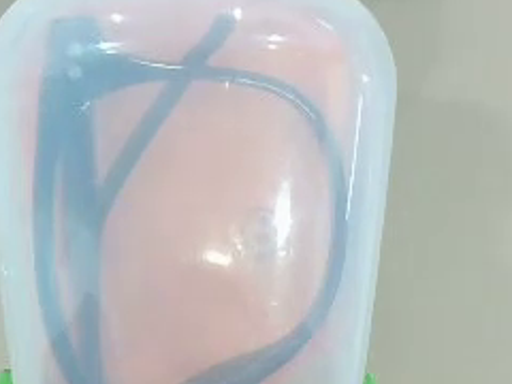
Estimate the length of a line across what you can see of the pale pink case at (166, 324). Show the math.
Actual size ≈ 5.4 cm
Edges: (7, 324), (368, 324)
Apparent size = 368 - 7 = 361 px
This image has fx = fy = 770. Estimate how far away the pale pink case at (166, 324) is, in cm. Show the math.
Distance = focal length * actual size / apparent size = 770 * 5.4 / 361 = 11.5 cm
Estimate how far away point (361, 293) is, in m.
0.11
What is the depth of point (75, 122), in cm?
10.3
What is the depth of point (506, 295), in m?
0.33
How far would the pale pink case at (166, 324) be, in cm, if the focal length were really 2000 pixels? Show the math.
Distance = focal length * actual size / apparent size = 2000 * 5.4 / 361 = 29.9 cm
